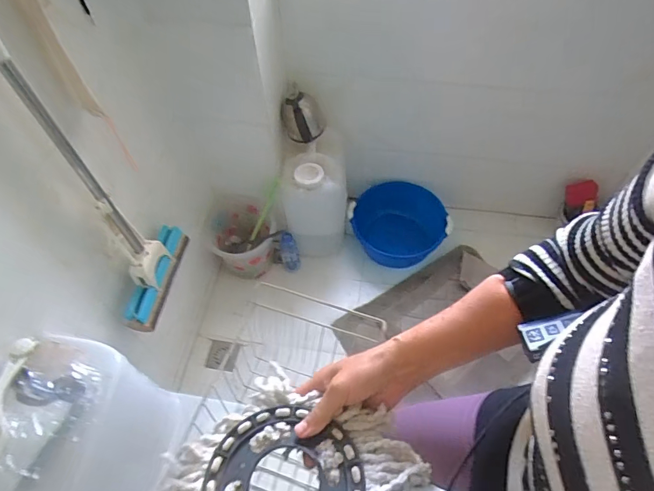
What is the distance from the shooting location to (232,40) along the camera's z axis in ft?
3.843

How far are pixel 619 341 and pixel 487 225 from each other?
5.071ft

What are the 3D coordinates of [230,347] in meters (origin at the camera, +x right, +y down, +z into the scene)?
(-0.341, 0.360, 1.488)

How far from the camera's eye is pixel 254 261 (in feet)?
4.980

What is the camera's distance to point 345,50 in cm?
133.8

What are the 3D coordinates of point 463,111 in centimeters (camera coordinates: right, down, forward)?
(47.1, -46.0, 145.1)

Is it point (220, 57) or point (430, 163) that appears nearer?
point (220, 57)

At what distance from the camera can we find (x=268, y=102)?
130.4 centimetres

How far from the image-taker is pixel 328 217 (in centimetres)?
145.7

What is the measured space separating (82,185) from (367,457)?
0.683 metres

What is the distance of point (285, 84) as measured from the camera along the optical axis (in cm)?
136.0

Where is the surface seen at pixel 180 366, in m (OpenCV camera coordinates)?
(-0.484, 0.402, 1.398)

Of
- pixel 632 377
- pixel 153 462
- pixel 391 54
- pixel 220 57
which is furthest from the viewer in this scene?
pixel 391 54

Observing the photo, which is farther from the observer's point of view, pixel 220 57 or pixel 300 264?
pixel 300 264

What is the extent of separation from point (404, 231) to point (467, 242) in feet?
0.842

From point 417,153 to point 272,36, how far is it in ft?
2.227

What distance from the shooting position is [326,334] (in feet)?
4.732

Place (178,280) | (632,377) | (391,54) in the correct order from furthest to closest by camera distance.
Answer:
(178,280), (391,54), (632,377)

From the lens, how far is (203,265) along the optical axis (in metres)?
1.544

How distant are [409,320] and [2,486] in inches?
45.69

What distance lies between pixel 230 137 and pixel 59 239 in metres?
0.670

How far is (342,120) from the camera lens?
4.943 ft

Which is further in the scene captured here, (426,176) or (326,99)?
(426,176)
